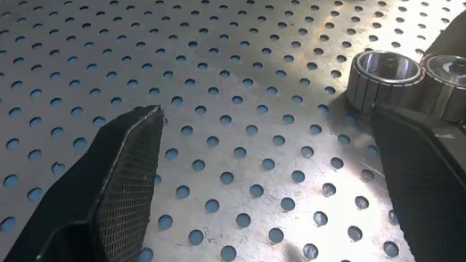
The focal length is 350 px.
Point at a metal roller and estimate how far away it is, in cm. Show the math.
Pixel: (384, 77)
Edge pixels: (349, 76), (417, 90)
Apparent span = √((417 − 349)² + (90 − 76)²) = 69 px
Real span ≈ 3.3 cm
Depth = focal length × real span / apparent span = 350 × 3.3 / 69 = 16.7 cm
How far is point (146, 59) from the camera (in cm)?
21.4
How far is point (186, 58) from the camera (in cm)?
21.5
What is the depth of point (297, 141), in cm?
17.6
